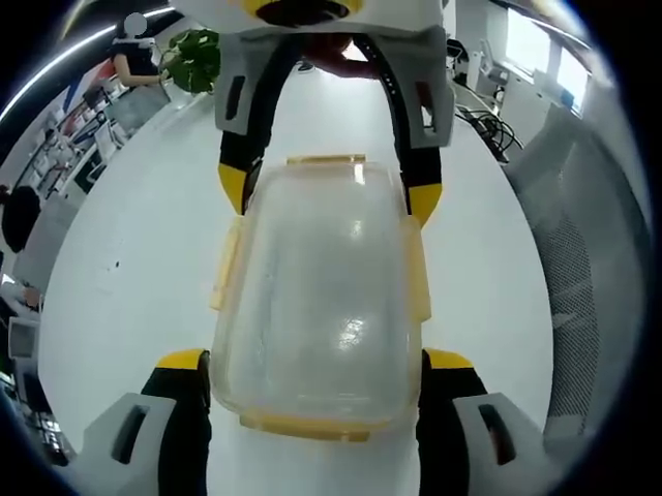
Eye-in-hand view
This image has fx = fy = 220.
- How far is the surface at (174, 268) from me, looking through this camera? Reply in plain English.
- The camera sees the surface at (174, 268) at a depth of 8.4 inches.
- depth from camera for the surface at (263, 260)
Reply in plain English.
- Along the camera's viewing axis, the surface at (263, 260) is 6.1 inches out.
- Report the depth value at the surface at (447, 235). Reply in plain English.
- The range from the camera to the surface at (447, 235) is 7.7 inches.
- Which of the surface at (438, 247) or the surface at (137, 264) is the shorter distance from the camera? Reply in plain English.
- Out of the surface at (438, 247) and the surface at (137, 264), closest to the camera is the surface at (438, 247).
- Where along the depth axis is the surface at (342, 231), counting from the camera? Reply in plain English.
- The estimated depth of the surface at (342, 231) from the camera is 6.3 inches.
